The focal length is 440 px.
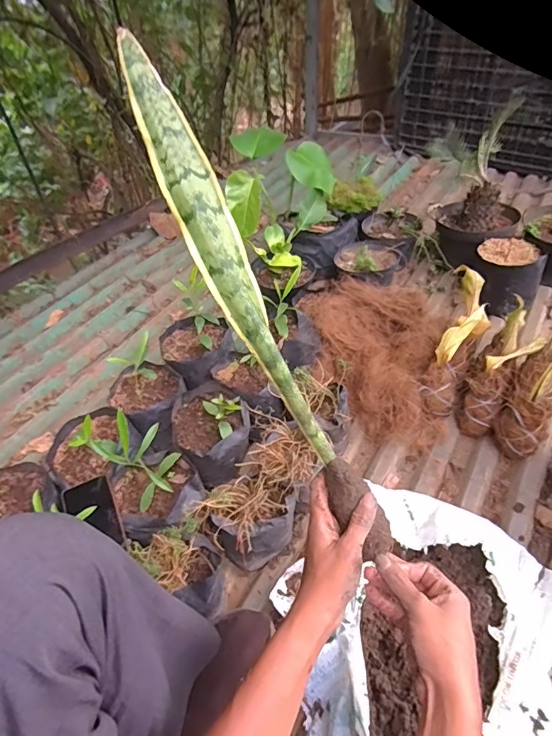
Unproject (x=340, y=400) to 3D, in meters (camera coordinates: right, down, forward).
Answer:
(0.124, 0.062, 0.849)

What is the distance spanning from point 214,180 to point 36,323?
1.066m

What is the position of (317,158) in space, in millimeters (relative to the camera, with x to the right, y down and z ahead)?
(108, -542, 1145)

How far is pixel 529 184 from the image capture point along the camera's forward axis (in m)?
1.615

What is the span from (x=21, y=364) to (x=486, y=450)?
1.130m

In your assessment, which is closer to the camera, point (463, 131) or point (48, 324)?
point (48, 324)

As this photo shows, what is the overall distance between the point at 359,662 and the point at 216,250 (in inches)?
22.23

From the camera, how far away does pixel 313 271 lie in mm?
1147

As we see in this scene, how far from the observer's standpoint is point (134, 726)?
35.6cm

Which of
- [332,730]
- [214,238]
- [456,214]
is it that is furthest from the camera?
[456,214]

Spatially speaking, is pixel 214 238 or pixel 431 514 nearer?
pixel 214 238

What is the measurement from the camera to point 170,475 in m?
0.766

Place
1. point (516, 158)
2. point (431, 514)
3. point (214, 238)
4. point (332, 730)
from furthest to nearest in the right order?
point (516, 158) > point (431, 514) > point (332, 730) > point (214, 238)

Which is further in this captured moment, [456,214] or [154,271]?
[154,271]

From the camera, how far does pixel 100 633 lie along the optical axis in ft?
0.963

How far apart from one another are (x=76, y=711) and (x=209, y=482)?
54.6 cm

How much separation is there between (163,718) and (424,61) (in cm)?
209.5

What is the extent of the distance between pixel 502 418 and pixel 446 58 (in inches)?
62.51

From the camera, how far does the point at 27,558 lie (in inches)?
10.26

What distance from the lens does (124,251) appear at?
1.546m

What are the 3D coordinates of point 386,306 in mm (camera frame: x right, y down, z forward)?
(253, -142, 1012)

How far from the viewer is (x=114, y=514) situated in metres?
0.701

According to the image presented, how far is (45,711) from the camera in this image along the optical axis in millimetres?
247
